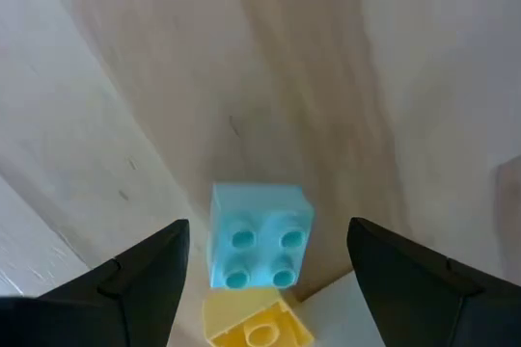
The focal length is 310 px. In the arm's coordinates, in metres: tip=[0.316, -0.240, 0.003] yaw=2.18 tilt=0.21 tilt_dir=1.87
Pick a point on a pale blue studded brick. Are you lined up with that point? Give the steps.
Pale blue studded brick: pixel (260, 212)
Where the gripper would land: (271, 230)
Gap right in the image ≈ -0.006 m
Gap up in the image ≈ 0.013 m
Image right, in the arm's axes = (cos(yaw), sin(yaw)) = (cos(2.18), sin(2.18)) = (-0.572, 0.820)
Image up, in the arm's axes = (-sin(yaw), cos(yaw)) = (-0.820, -0.572)
Move = gap right * image right + gap up * image up = -0.006 * (-0.572, 0.820) + 0.013 * (-0.820, -0.572) = (-0.007, -0.012) m
New position = tip + move = (0.316, -0.240) + (-0.007, -0.012) = (0.309, -0.252) m
Length of the move = sqrt((-0.007)^2 + (-0.012)^2) = 0.014 m
Lined up (within 0.02 m)? 0.014 < 0.02, so yes
